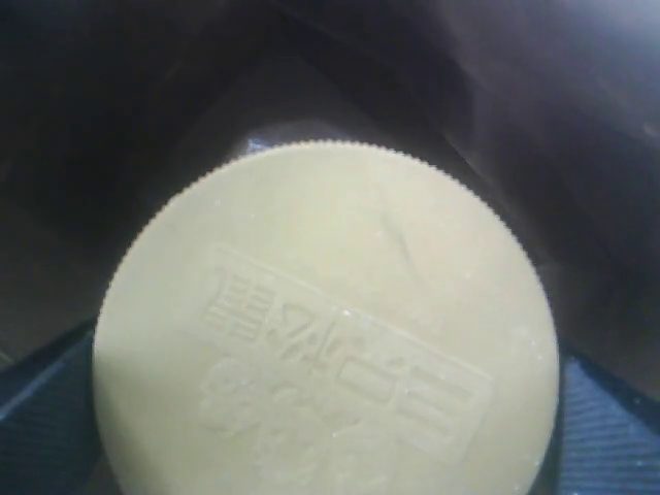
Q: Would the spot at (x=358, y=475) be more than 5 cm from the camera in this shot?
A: yes
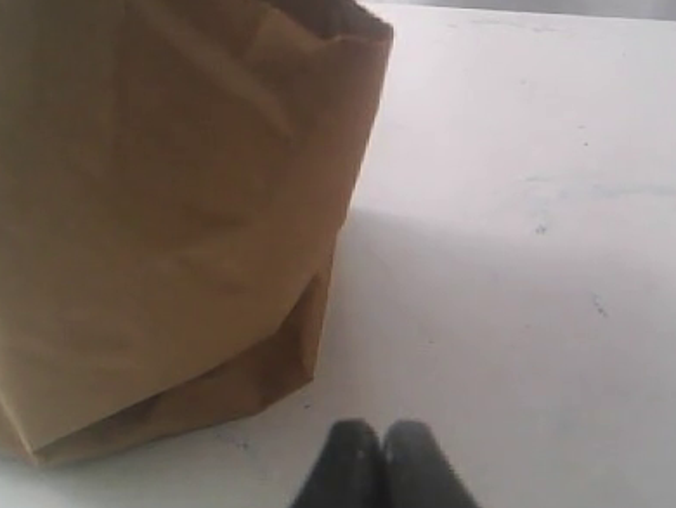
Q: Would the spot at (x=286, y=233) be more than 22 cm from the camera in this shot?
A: yes
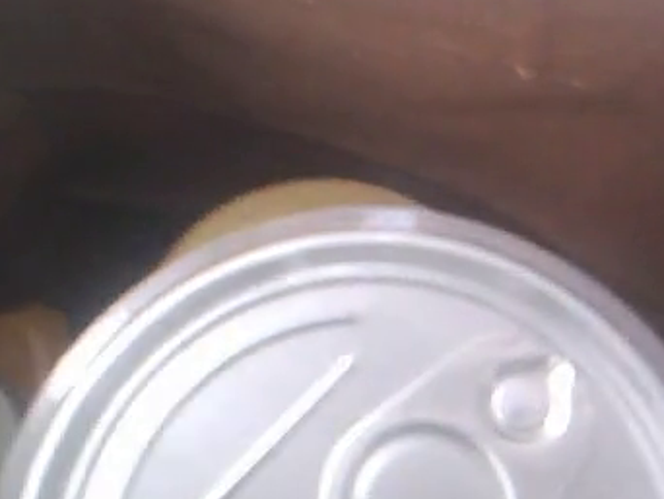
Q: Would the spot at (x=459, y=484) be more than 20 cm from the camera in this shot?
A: no
